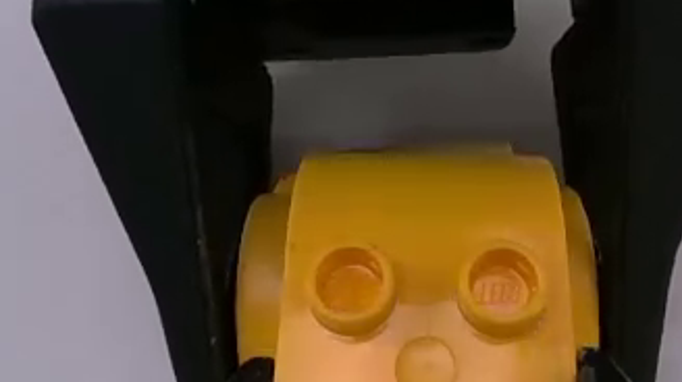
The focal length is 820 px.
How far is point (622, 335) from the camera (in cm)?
11.5
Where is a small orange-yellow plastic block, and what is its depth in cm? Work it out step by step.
Pixel: (418, 289)
Opposite edges: (275, 371), (574, 371)
Span in pixels = 574 - 275 = 299 px
True span ≈ 3.1 cm
Depth = focal length · true span / span in pixels = 820 · 3.1 / 299 = 8.5 cm
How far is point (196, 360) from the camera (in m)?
0.116
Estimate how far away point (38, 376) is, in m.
0.145
